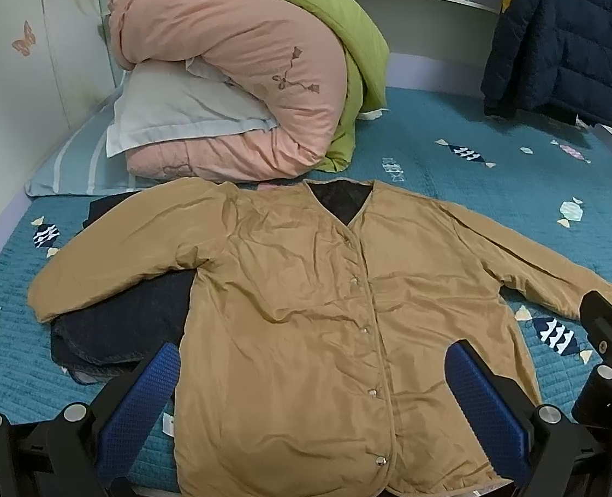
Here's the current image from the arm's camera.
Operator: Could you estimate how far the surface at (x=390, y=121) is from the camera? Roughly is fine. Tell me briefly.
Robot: Somewhere near 92 centimetres.
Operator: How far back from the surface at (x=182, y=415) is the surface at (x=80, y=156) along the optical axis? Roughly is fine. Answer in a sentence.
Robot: That's about 35 centimetres.
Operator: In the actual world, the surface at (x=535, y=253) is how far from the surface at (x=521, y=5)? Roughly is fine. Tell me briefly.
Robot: Around 69 centimetres.
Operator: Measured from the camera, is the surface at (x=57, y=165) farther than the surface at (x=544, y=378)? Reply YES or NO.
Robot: YES
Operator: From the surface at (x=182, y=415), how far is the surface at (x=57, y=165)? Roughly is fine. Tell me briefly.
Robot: Approximately 70 centimetres.
